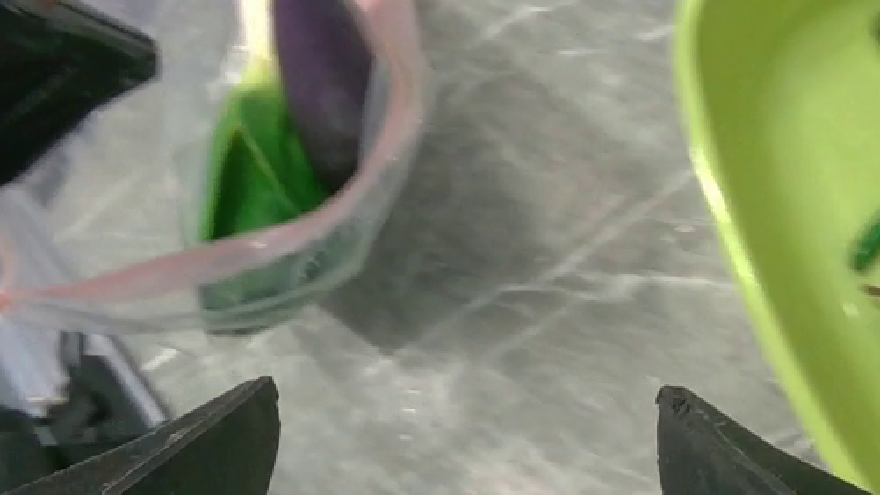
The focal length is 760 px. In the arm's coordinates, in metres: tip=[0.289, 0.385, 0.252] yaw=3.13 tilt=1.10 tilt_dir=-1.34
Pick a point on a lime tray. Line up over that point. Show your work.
Lime tray: at (710, 150)
Going straight down, the gripper lands at: (695, 421)
Error right in the image ≈ 0.026 m
Error up in the image ≈ 0.102 m
Image right, in the arm's axes = (cos(yaw), sin(yaw)) = (cos(3.13), sin(3.13)) = (-1.000, 0.012)
Image up, in the arm's axes = (-sin(yaw), cos(yaw)) = (-0.012, -1.000)
Move = error right × image right + error up × image up = 0.026 × (-1.000, 0.012) + 0.102 × (-0.012, -1.000) = (-0.027, -0.102) m
New position = tip + move = (0.289, 0.385) + (-0.027, -0.102) = (0.262, 0.283) m
Length of the move = √((-0.027)² + (-0.102)²) = 0.106 m
Lined up before the move (within 0.02 m)? 0.106 ≥ 0.02, so no
